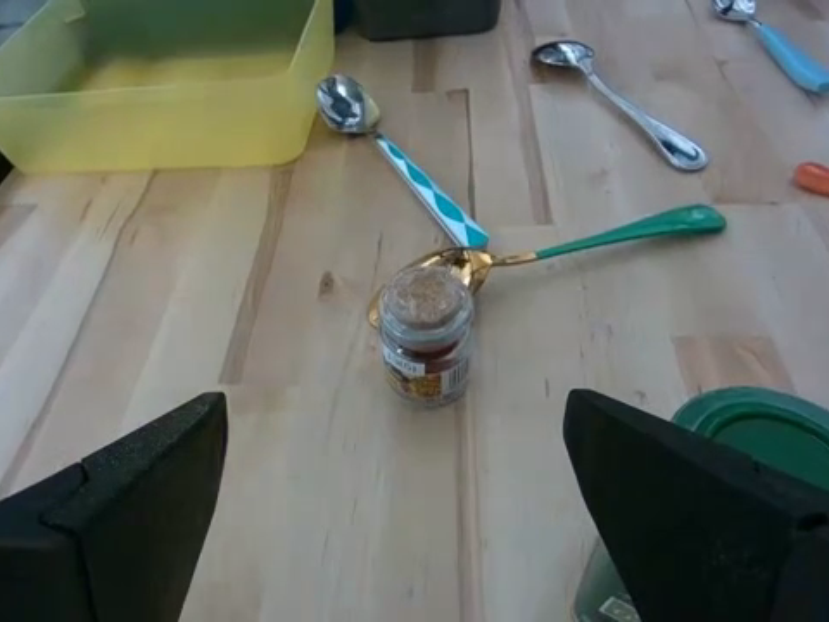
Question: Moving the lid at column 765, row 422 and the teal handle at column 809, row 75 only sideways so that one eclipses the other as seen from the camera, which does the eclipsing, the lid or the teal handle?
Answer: The lid

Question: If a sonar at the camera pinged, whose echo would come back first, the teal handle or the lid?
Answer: The lid

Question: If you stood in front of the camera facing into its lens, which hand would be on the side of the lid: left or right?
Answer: Left

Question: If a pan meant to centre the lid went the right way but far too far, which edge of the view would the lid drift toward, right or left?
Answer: Left

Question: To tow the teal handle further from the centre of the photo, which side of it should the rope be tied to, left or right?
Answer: Right

